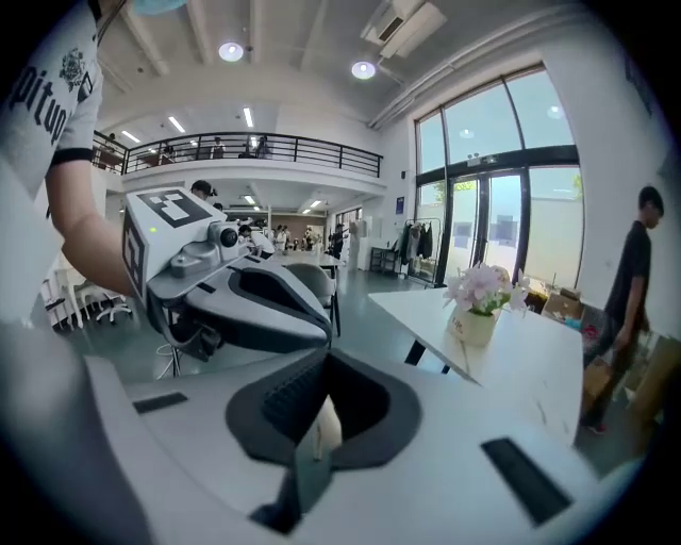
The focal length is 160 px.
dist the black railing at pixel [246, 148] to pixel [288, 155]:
117.9 cm.
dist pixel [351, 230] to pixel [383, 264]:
165.1 cm.
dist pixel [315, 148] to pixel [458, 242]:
423.1 cm.
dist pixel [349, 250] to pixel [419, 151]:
361.1 cm.
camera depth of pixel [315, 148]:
374.6 cm.
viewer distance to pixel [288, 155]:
359.1 cm.
